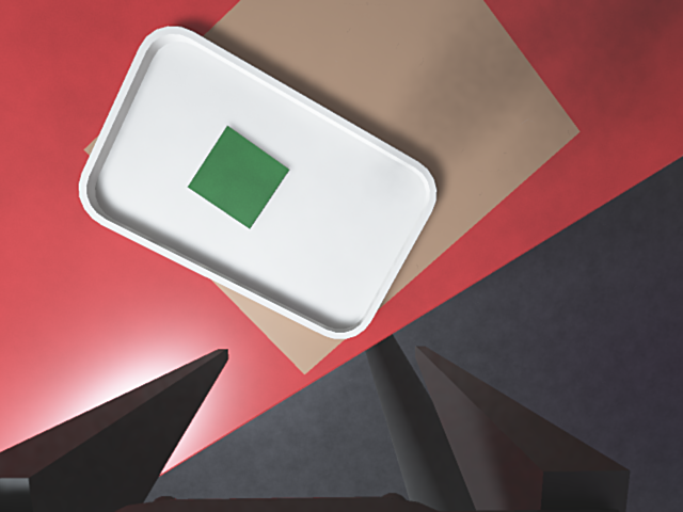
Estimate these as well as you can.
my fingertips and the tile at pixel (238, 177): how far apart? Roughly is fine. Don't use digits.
one hundred fifty-two millimetres

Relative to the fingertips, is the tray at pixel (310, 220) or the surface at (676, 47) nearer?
the tray at pixel (310, 220)

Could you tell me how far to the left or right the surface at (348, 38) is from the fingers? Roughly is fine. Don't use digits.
right: fourteen millimetres

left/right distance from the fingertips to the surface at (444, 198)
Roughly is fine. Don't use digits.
right: ninety-three millimetres

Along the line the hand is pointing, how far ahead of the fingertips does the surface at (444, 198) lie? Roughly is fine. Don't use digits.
one hundred eleven millimetres

